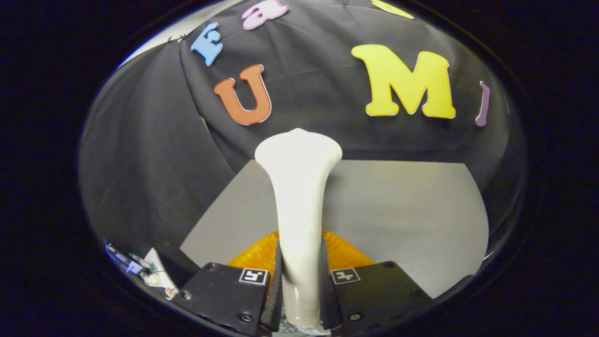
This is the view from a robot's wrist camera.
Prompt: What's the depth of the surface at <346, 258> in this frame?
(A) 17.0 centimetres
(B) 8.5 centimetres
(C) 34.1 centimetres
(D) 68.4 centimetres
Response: (B)

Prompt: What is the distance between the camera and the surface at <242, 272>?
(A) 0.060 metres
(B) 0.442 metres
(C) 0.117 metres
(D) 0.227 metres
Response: (A)

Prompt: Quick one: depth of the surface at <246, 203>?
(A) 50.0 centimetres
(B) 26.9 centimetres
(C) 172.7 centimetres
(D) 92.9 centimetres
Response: (B)

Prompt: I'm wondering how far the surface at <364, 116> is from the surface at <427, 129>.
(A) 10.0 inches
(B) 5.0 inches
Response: (A)

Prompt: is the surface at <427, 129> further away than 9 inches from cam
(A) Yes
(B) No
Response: (A)

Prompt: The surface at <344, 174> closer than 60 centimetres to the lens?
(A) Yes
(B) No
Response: (A)

